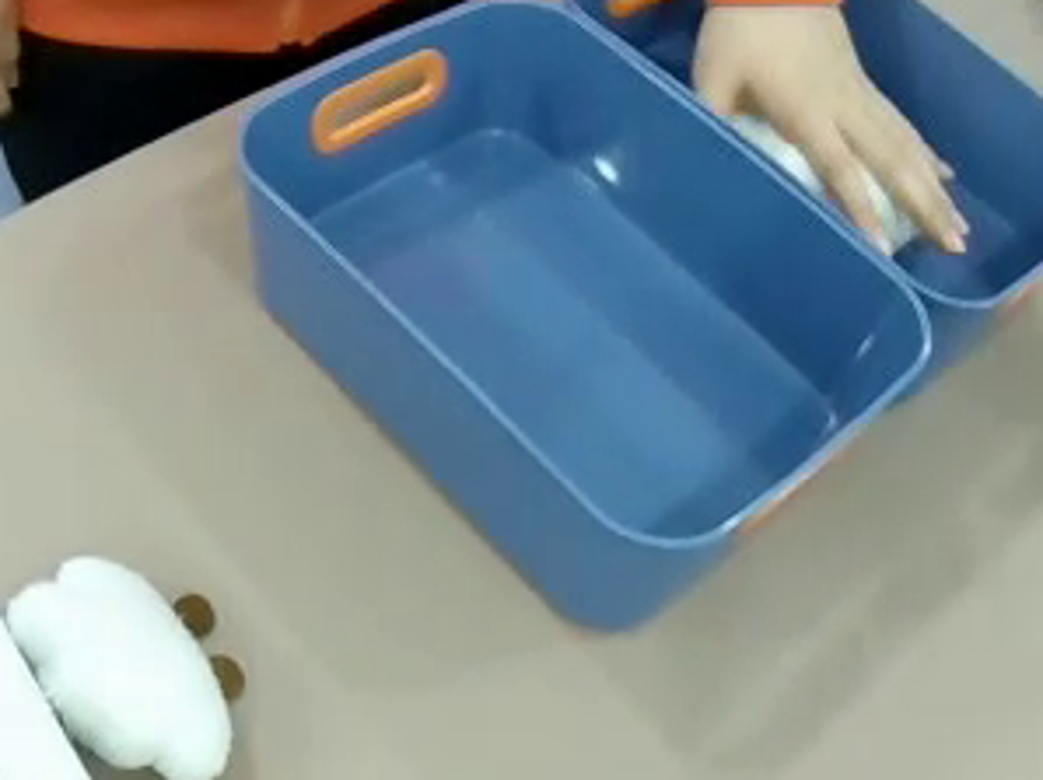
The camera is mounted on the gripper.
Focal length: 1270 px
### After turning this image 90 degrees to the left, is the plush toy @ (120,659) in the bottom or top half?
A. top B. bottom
B. bottom

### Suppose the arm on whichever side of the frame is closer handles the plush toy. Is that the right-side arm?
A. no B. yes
A. no

